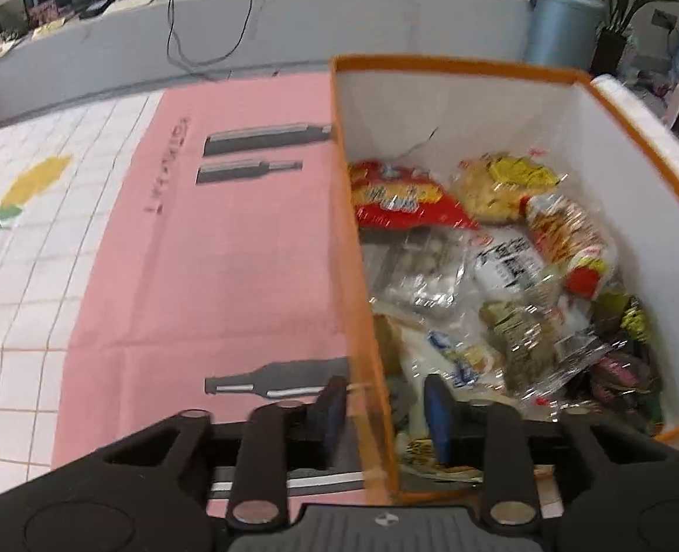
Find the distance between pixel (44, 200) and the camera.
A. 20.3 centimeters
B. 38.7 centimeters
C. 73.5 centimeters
B

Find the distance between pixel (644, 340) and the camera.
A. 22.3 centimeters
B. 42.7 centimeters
A

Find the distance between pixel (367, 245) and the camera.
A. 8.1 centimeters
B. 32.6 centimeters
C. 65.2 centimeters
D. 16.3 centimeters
B

